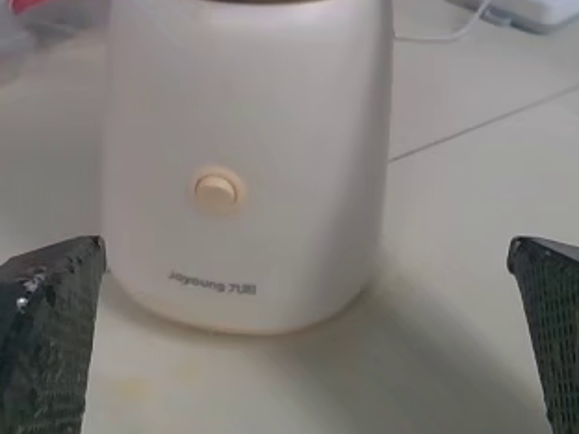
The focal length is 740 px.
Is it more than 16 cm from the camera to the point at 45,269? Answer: nope
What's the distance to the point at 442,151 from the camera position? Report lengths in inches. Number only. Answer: 17.3
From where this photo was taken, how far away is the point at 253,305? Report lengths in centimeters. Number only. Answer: 30.3
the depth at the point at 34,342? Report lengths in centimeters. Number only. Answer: 7.1
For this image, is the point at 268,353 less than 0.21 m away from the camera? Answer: nope
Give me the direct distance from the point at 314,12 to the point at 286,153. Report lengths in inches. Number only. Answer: 2.0
